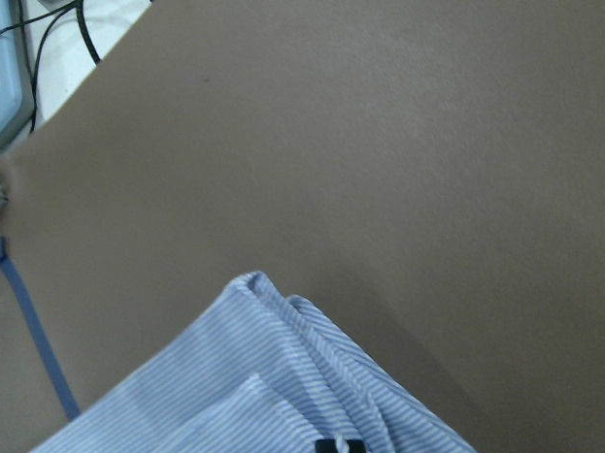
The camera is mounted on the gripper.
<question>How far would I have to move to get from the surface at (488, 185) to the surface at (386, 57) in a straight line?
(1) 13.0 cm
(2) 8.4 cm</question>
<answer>(2)</answer>
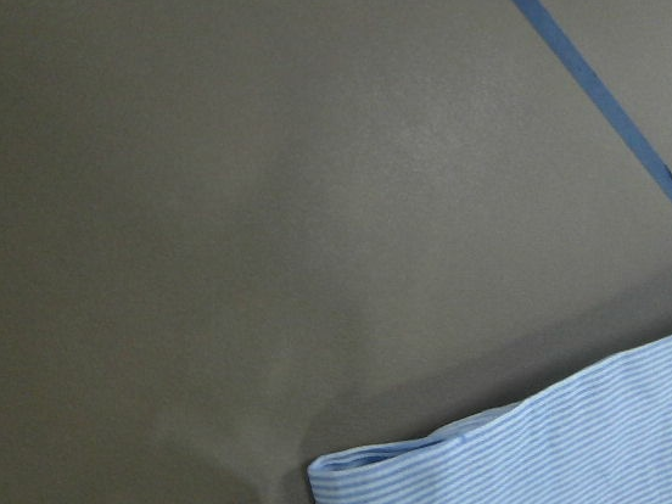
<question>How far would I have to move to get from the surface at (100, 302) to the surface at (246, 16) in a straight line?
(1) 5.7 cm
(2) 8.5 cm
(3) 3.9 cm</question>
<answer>(2)</answer>
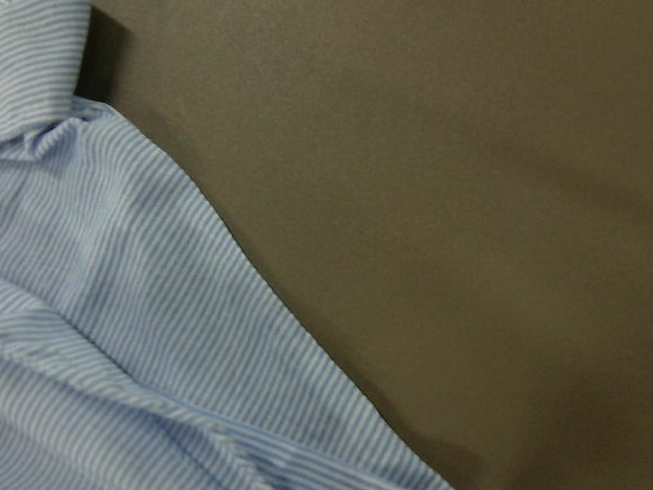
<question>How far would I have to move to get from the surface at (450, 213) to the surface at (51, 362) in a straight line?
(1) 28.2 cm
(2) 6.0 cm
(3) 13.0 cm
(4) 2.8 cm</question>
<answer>(3)</answer>
